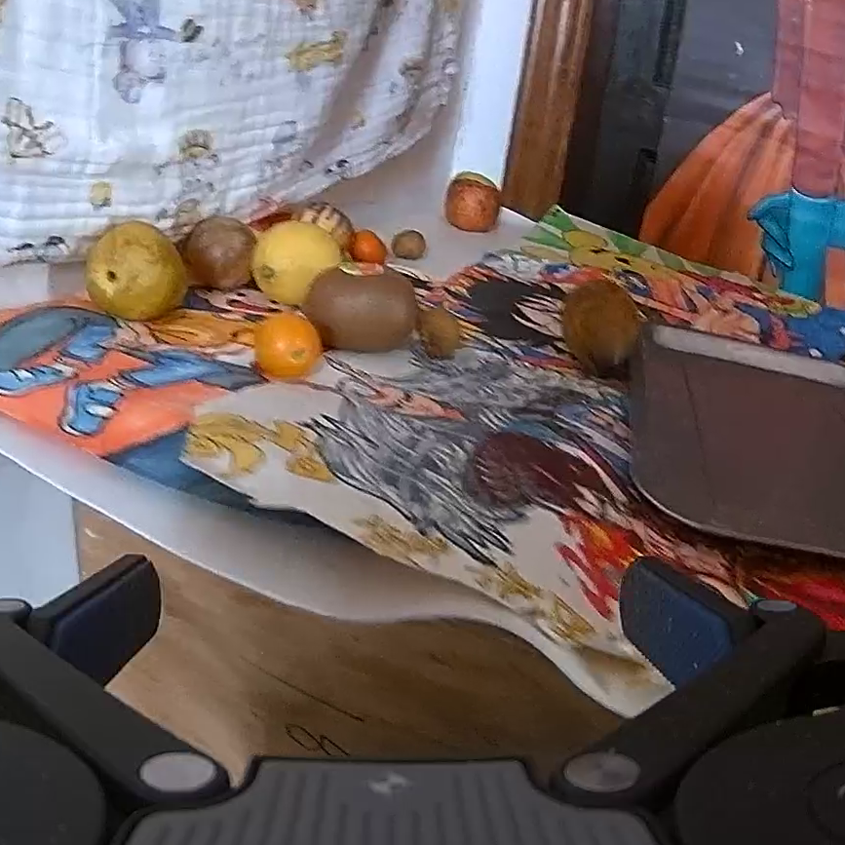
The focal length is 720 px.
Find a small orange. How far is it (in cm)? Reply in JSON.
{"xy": [288, 345], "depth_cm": 33.6}
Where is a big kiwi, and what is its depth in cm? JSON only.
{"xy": [363, 309], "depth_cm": 37.6}
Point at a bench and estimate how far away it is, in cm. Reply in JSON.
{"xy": [346, 672], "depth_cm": 38.5}
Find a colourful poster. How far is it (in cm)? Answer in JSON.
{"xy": [151, 394], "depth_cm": 29.3}
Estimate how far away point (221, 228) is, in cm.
44.5
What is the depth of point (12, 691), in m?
0.070
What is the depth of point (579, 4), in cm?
75.9
